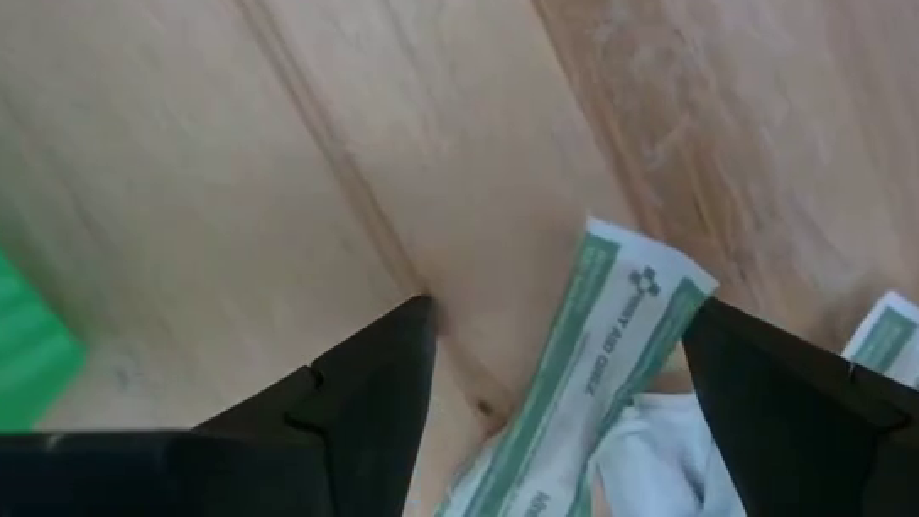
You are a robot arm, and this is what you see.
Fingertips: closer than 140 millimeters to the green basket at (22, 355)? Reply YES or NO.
YES
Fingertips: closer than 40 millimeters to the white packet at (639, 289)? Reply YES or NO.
YES
